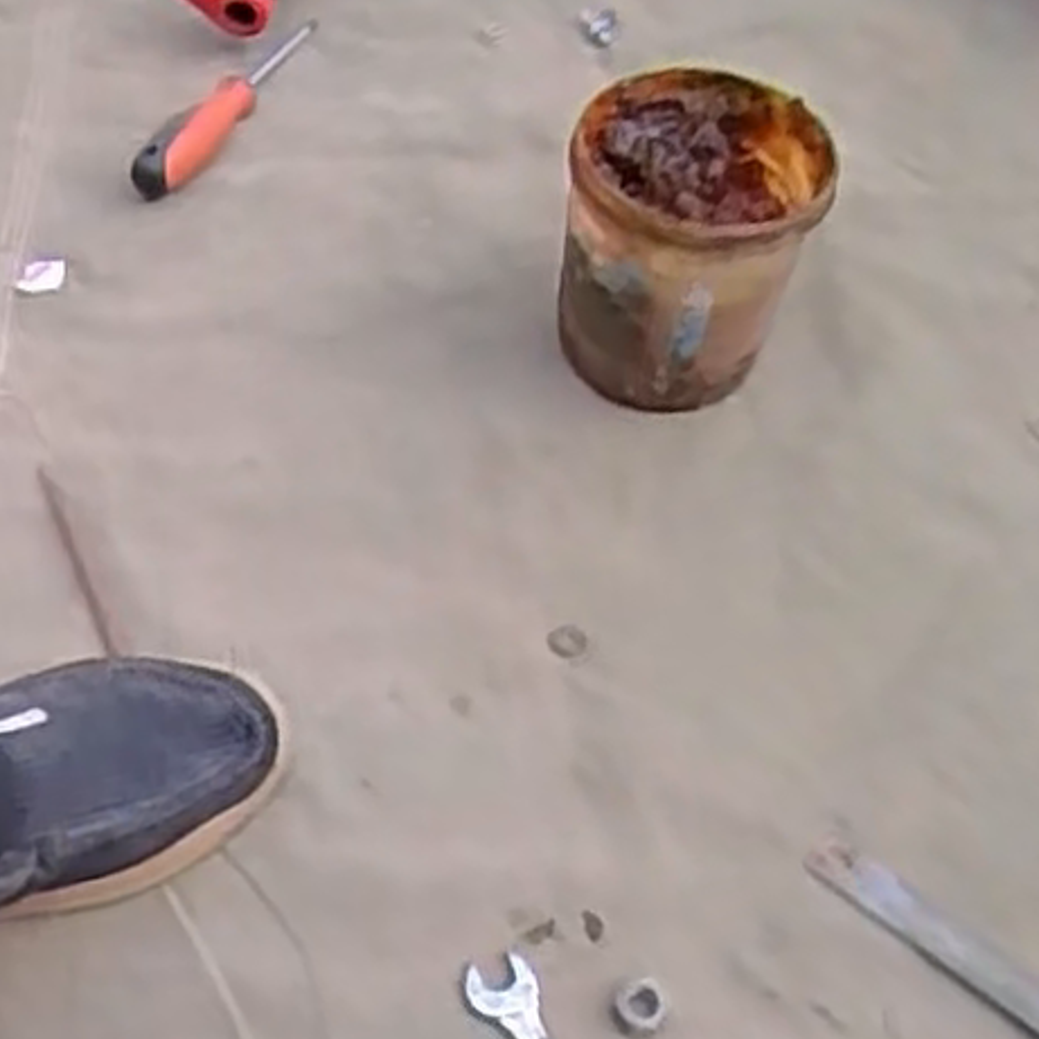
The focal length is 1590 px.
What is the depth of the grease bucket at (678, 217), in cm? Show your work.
Edge pixels: (696, 65), (696, 410)
Real size parallel to the image plane ≈ 17.7 cm
Size in pixels = 410 − 65 = 345 px
Distance = focal length × real size / size in pixels = 1590 × 17.7 / 345 = 81.6 cm
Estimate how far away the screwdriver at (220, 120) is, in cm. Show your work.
Edge pixels: (132, 187), (315, 26)
Real size parallel to the image plane ≈ 14.7 cm
Size in pixels = √((315 − 132)² + (187 − 26)²) = 244 px
Distance = focal length × real size / size in pixels = 1590 × 14.7 / 244 = 95.8 cm
